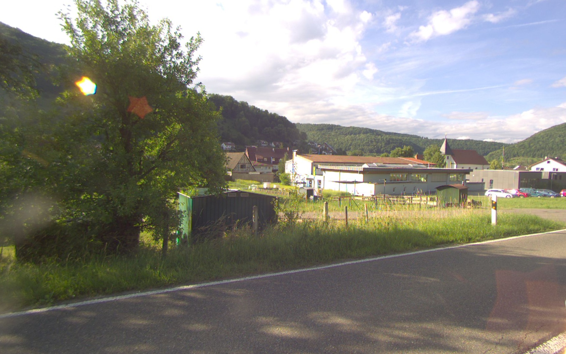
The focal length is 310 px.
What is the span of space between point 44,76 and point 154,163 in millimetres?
2080

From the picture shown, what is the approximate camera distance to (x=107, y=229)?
20.4 ft

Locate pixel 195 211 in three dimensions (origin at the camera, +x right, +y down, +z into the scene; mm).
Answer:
(-2253, 842, 7962)

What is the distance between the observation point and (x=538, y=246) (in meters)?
6.97

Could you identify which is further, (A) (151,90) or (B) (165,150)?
(B) (165,150)

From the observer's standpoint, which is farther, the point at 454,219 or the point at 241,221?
the point at 454,219

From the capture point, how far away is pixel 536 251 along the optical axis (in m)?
6.49

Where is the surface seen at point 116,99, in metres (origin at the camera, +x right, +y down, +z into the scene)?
(-2.84, -1.27, 5.27)

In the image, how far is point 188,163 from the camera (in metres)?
5.90

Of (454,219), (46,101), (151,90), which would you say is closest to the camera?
(151,90)

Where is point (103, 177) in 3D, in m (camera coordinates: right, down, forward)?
(-3.11, 0.01, 5.35)

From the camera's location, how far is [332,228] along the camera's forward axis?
7859 millimetres

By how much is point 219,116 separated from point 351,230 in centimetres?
377

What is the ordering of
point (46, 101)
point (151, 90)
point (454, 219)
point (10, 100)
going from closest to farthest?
point (151, 90) → point (46, 101) → point (10, 100) → point (454, 219)

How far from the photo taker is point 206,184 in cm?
588

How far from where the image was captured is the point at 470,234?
26.4ft

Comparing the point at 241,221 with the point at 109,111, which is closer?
the point at 109,111

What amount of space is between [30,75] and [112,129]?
325 centimetres

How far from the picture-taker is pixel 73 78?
581cm

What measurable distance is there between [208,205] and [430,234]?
18.4 ft

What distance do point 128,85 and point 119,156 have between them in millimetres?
1205

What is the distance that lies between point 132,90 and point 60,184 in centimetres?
211

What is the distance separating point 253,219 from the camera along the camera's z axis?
7.84 m
